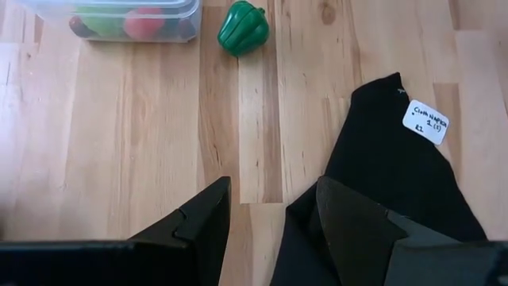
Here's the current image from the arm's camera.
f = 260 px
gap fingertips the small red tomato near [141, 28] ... 23.7 cm
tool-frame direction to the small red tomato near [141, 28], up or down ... up
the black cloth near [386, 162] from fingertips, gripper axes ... right: 12.5 cm, then down: 5.1 cm, then forward: 14.6 cm
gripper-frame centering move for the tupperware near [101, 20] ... left: 15.9 cm, then up: 8.5 cm
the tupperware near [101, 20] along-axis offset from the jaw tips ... 17.3 cm
